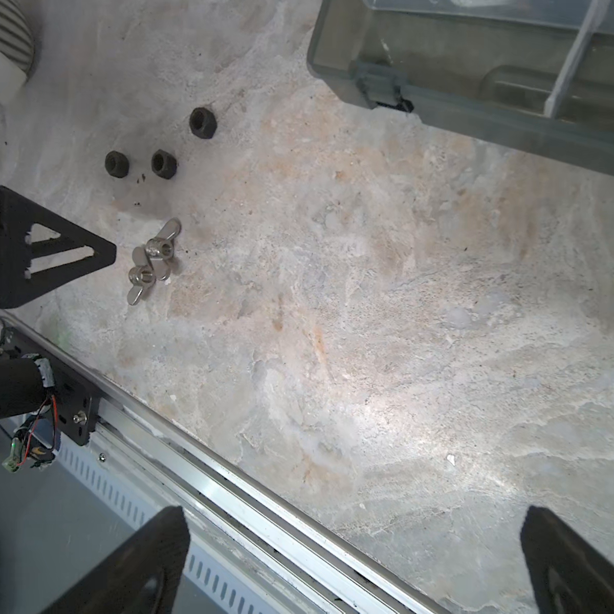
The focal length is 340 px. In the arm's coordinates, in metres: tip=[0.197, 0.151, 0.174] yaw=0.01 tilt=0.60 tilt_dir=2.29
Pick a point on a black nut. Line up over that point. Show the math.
Black nut: pixel (162, 160)
Going straight down, the gripper lands at: (442, 400)
Offset right in the picture ≈ -0.263 m
Offset up in the picture ≈ 0.199 m
Picture right, in the arm's axes = (cos(yaw), sin(yaw)) = (cos(0.01), sin(0.01)) = (1.000, 0.010)
Picture up, in the arm's axes = (-sin(yaw), cos(yaw)) = (-0.010, 1.000)
Move = offset right * picture right + offset up * picture up = -0.263 * (1.000, 0.010) + 0.199 * (-0.010, 1.000) = (-0.265, 0.196) m
Target = tip + move = (0.197, 0.151) + (-0.265, 0.196) = (-0.068, 0.347) m
Length of the move = sqrt((-0.265)^2 + 0.196^2) = 0.330 m
Lined up before the move (within 0.02 m)? 0.330 >= 0.02, so no
